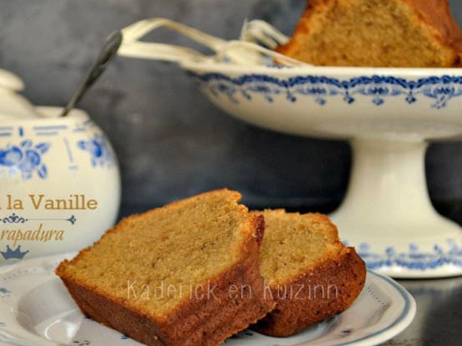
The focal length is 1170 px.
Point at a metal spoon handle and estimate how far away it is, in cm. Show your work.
Location: (96, 69)
Edge pixels: (63, 116), (121, 32)
Apparent size = √((121 - 63)² + (116 - 32)²) = 102 px
True size ≈ 6.0 cm
Distance = focal length × true size / apparent size = 1170 × 6.0 / 102 = 68.8 cm
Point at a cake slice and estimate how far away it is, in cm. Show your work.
Location: (305, 271)
Edge pixels: (304, 215), (307, 326)
Apparent size = √((307 - 304)² + (326 - 215)²) = 111 px
True size ≈ 5.6 cm
Distance = focal length × true size / apparent size = 1170 × 5.6 / 111 = 59.0 cm
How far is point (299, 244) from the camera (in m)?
0.605
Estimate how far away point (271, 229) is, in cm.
62.2
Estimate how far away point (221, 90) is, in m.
0.693
